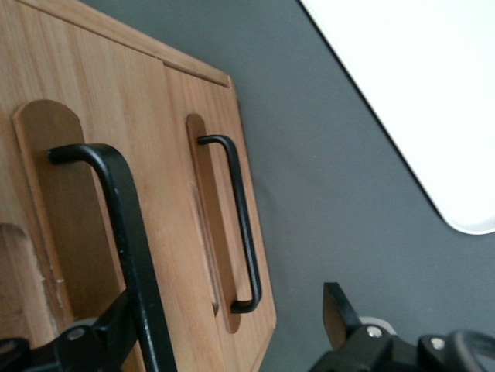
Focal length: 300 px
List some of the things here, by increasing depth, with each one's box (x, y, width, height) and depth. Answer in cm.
- wooden cabinet: [0, 0, 275, 372]; 19.4 cm
- white board: [301, 0, 194, 234]; 31.4 cm

